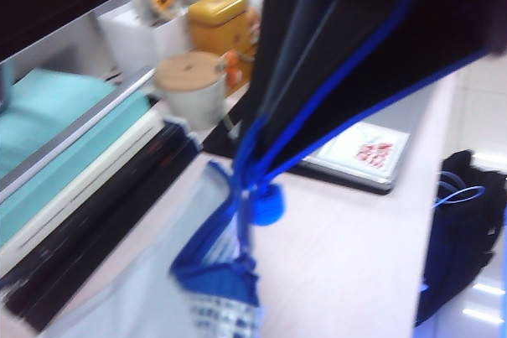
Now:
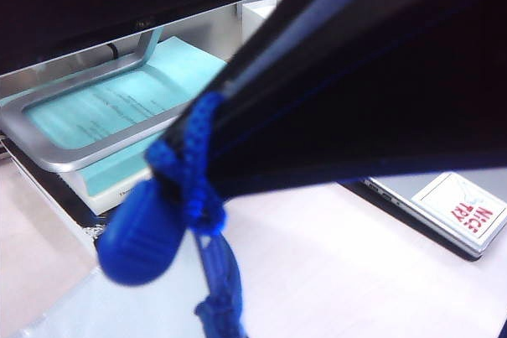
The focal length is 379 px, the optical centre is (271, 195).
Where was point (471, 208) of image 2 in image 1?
[373, 146]
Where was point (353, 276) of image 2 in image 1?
[285, 245]
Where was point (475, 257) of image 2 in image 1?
[386, 190]
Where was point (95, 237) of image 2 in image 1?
[6, 301]
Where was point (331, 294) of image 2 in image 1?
[269, 270]
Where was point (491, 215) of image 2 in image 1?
[392, 146]
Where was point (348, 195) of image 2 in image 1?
hidden
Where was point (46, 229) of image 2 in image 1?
out of view
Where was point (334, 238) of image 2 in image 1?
hidden
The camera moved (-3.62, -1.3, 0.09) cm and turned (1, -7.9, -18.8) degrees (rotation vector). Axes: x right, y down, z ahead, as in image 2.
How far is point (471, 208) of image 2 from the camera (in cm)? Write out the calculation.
In image 1: (373, 146)
Lens distortion: small
Without the rotation = (373, 146) rotated by (-1, 7.9, 18.8) degrees = (441, 196)
Shift in x = 441 - 471 = -30 px
Pixels from centre = 441 - 271 = 170 px
Depth = (focal length × move right - pixels from centre × move ahead) / shift = (379 × (-3.62) - 170 × 0.09) / (-30) = (-1371.98 - 15.3) / (-30) = -1387.28 / (-30) = 46.2 cm
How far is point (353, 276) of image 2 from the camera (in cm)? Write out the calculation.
In image 1: (285, 245)
Lens distortion: small
Without the rotation = (285, 245) rotated by (-1, 7.9, 18.8) degrees = (319, 263)
Shift in x = 319 - 353 = -34 px
Pixels from centre = 319 - 271 = 48 px
Depth = (focal length × move right - pixels from centre × move ahead) / shift = (379 × (-3.62) - 48 × 0.09) / (-34) = (-1371.98 - 4.32) / (-34) = -1376.3 / (-34) = 40.5 cm
